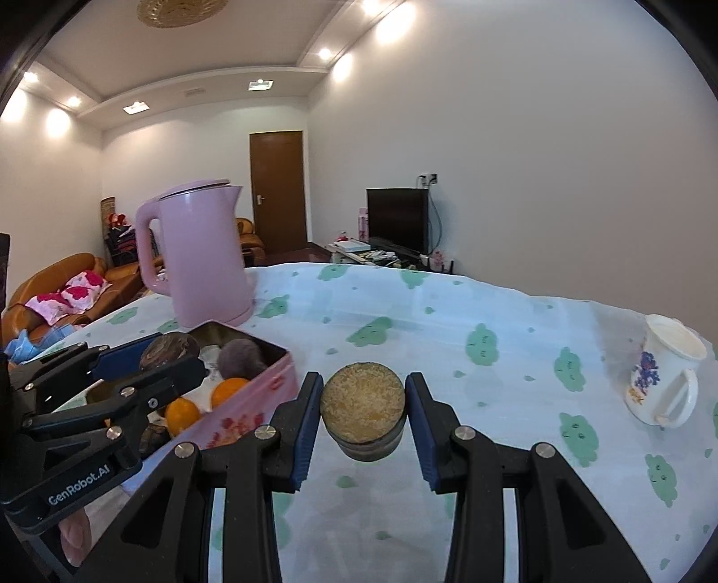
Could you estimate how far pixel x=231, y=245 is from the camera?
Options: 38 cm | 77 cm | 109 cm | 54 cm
38 cm
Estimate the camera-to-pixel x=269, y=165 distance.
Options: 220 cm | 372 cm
372 cm
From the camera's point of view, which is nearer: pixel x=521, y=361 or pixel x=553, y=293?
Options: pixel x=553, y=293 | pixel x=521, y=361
pixel x=521, y=361
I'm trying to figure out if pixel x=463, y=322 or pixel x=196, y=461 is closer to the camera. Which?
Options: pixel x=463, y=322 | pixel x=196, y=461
pixel x=196, y=461
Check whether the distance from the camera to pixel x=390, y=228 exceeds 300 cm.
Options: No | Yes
No
